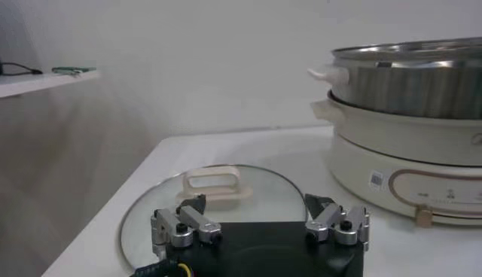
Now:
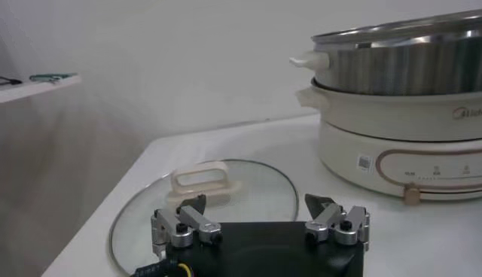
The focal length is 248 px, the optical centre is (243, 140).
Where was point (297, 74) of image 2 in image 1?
[313, 86]
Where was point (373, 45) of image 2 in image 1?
[393, 65]
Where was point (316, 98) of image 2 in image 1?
[332, 111]
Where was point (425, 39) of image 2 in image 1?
[448, 64]
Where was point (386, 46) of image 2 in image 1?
[407, 67]
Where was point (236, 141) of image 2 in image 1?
[246, 147]
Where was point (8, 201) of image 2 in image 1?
[18, 188]
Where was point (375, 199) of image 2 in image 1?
[386, 217]
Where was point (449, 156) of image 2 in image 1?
[464, 180]
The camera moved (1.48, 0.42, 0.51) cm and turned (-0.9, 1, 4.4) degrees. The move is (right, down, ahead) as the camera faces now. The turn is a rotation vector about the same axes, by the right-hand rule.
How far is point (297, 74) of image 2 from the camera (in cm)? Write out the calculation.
Same point in image 1: (313, 86)
Lens distortion: small
Corrected for the turn = (313, 86) rotated by (0.9, -1, -4.4) degrees = (304, 77)
Disparity in x = 304 - 297 = 7 px, too small to triangulate
Depth ≈ 67.3 cm
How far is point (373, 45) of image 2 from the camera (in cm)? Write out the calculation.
Same point in image 1: (393, 65)
Lens distortion: small
Corrected for the turn = (393, 65) rotated by (0.9, -1, -4.4) degrees = (382, 50)
Disparity in x = 382 - 373 = 9 px, too small to triangulate
Depth ≈ 27.8 cm
